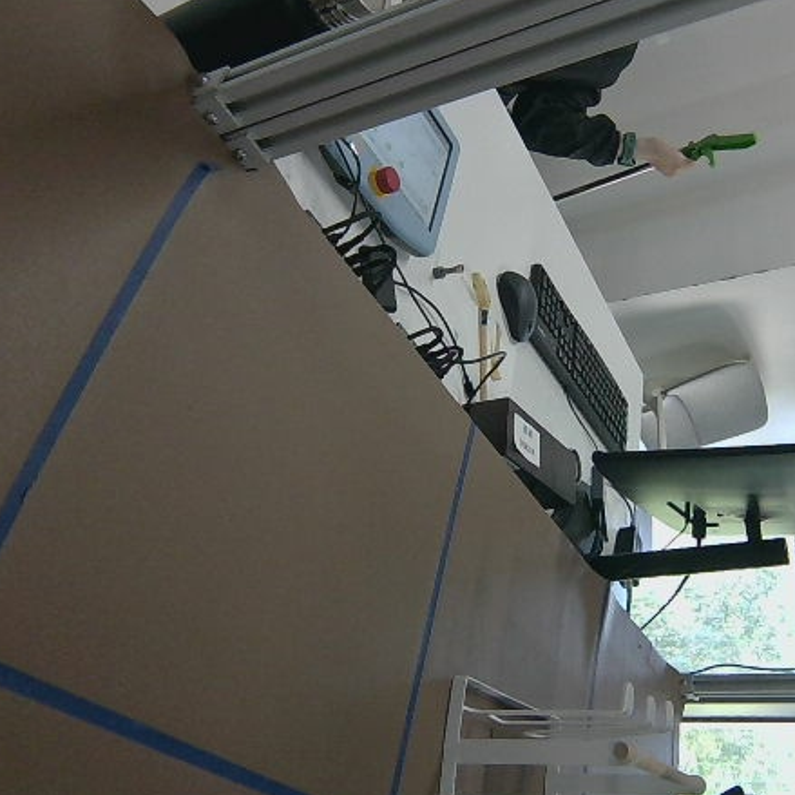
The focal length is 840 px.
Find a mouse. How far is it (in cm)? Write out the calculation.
Position in the image: (515, 290)
Opposite edges: (510, 272), (529, 338)
Size in the image = sqrt((529 - 510)**2 + (338 - 272)**2) = 69 px
Actual size ~ 10.5 cm
Depth = focal length * actual size / size in the image = 840 * 10.5 / 69 = 127.8 cm
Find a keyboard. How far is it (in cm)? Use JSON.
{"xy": [560, 339], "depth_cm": 140.9}
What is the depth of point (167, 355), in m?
0.533
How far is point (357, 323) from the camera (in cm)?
72.8
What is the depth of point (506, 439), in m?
1.049
